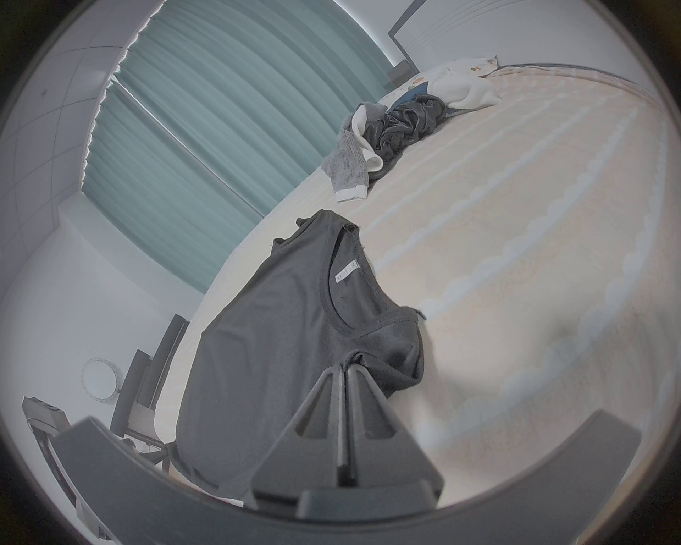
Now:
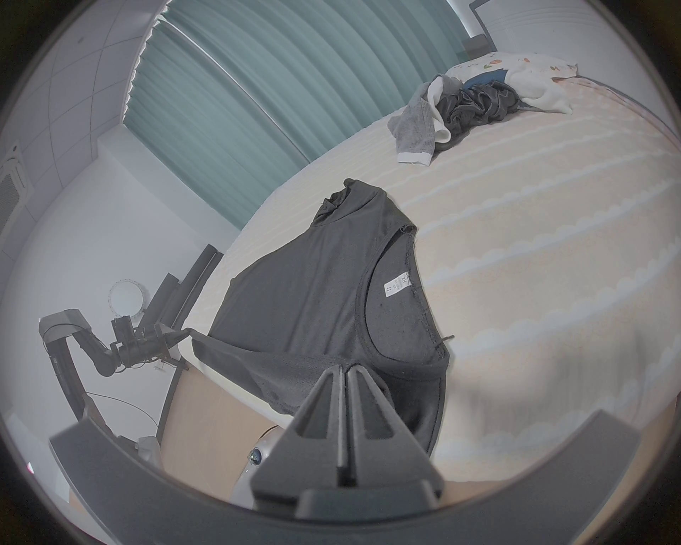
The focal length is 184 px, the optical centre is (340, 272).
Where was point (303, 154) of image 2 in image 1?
[256, 210]
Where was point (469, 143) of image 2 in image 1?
[403, 164]
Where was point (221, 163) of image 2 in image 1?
[177, 229]
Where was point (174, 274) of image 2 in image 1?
[144, 351]
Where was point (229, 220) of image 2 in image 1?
[192, 286]
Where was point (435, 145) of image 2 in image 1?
[369, 175]
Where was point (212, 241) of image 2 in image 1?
[179, 310]
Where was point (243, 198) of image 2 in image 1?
[204, 262]
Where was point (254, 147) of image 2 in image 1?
[208, 209]
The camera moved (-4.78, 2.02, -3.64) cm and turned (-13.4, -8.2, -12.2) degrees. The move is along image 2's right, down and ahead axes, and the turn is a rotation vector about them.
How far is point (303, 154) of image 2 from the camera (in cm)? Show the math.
In image 1: (256, 210)
Lens distortion: too large to triangulate
Depth by eye ≈ 155.9 cm
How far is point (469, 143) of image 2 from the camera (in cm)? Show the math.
In image 1: (403, 164)
Lens distortion: too large to triangulate
Depth by eye ≈ 27.1 cm
